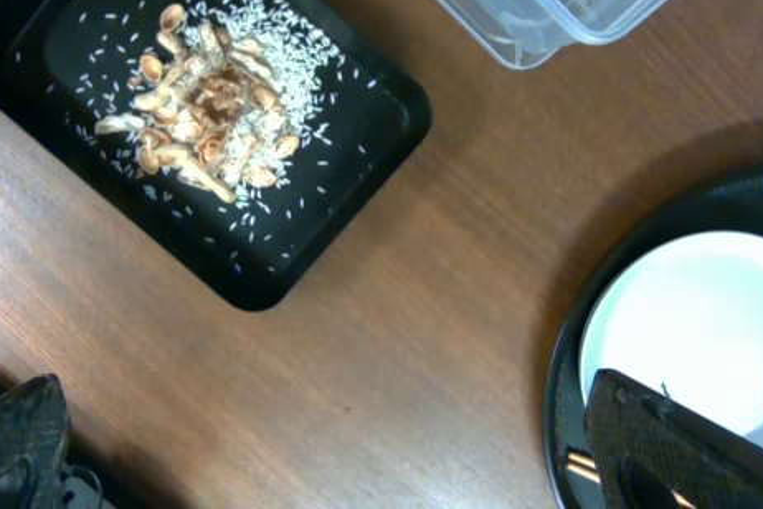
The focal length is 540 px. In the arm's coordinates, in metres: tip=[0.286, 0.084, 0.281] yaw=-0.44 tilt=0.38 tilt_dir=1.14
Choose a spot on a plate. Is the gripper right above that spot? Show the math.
Plate: at (717, 324)
Going straight down, the gripper lands at: (331, 230)
Gap right in the picture ≈ 0.281 m
Gap up in the picture ≈ -0.066 m
Picture right, in the arm's axes = (cos(yaw), sin(yaw)) = (cos(-0.44), sin(-0.44)) = (0.905, -0.426)
Picture up, in the arm's axes = (-sin(yaw), cos(yaw)) = (0.426, 0.905)
Move = gap right * picture right + gap up * picture up = 0.281 * (0.905, -0.426) + (-0.066) * (0.426, 0.905) = (0.226, -0.179) m
New position = tip + move = (0.286, 0.084) + (0.226, -0.179) = (0.512, -0.095) m
Distance to move = sqrt(0.226^2 + (-0.179)^2) = 0.288 m
Lined up (within 0.02 m)? 0.288 >= 0.02, so no
